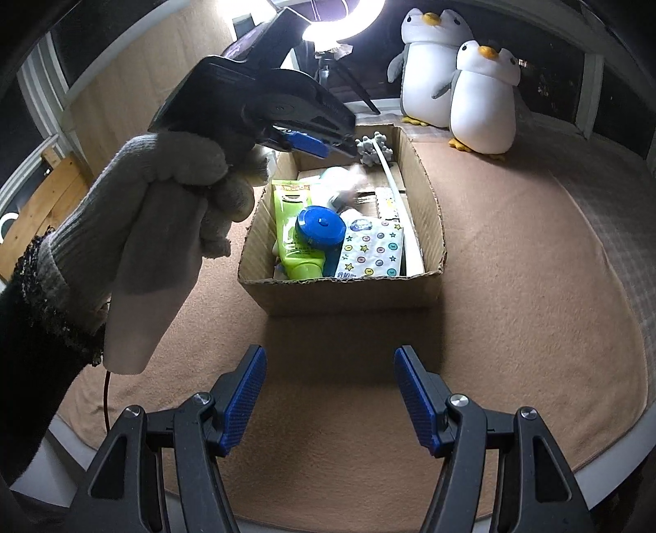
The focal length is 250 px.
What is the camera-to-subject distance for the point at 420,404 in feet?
0.26

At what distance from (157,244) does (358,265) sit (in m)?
0.15

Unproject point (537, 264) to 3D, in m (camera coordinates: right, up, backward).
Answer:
(0.239, 0.023, -0.217)

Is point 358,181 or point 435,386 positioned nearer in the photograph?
point 435,386

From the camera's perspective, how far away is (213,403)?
7.2 centimetres

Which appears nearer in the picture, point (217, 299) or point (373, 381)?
point (373, 381)

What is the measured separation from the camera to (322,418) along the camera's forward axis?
0.19 m

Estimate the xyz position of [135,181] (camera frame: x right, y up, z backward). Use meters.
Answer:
(-0.094, 0.050, -0.089)

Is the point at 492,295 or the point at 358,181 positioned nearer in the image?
the point at 492,295

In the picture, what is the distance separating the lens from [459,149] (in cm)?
35.2

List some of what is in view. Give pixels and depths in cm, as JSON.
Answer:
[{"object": "open cardboard box", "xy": [348, 287], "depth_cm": 18.4}, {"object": "round blue lid", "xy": [320, 226], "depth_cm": 23.5}, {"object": "tissue pack", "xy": [372, 249], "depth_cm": 21.5}, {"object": "lime-green tube", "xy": [290, 229], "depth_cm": 24.2}]

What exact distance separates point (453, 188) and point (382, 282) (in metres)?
0.23

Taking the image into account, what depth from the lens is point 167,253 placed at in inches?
4.42

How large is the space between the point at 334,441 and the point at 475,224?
0.908 ft

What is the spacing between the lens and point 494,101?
0.24 metres

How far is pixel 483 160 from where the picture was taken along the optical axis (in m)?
0.33

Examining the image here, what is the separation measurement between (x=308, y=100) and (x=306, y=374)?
0.684 feet

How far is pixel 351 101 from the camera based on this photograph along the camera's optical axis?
498 mm
